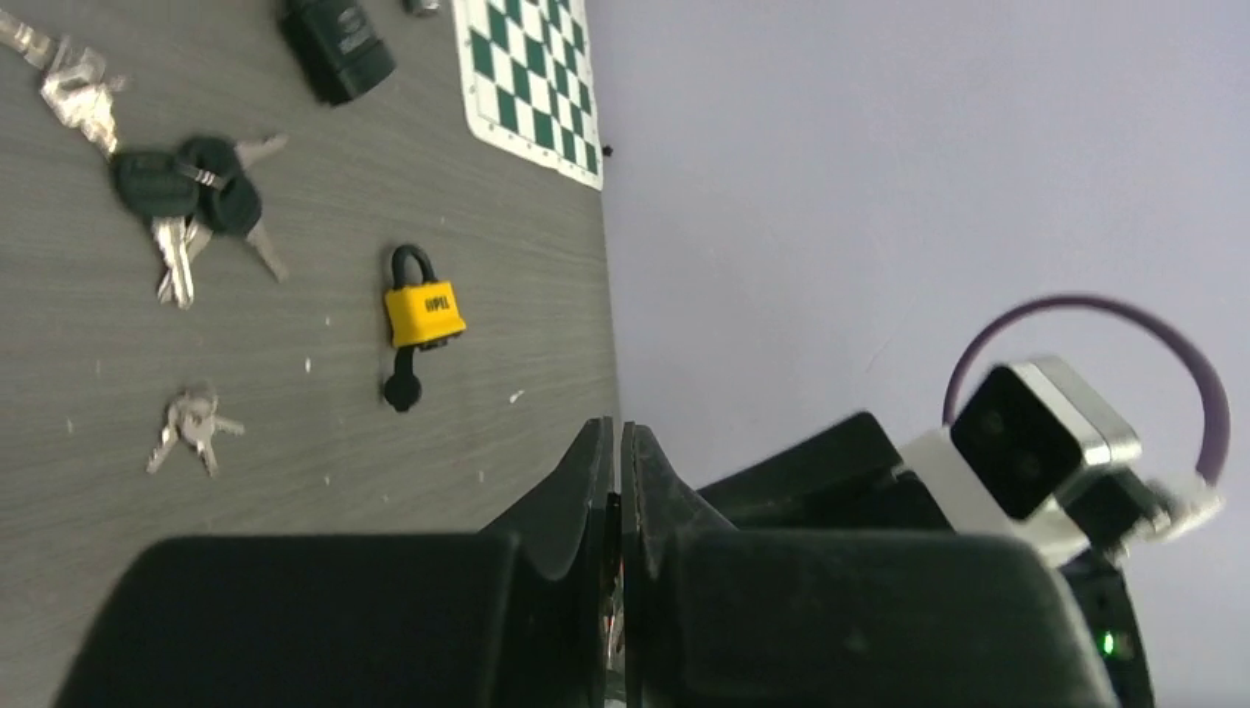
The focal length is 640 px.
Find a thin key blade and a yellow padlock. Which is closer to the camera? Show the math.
Thin key blade: pixel (258, 236), depth ≈ 30.8 cm
Yellow padlock: pixel (423, 310), depth ≈ 39.6 cm
Depths: 30.8 < 39.6
Answer: thin key blade
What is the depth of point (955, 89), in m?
0.735
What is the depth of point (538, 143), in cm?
64.3
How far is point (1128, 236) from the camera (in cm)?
69.4
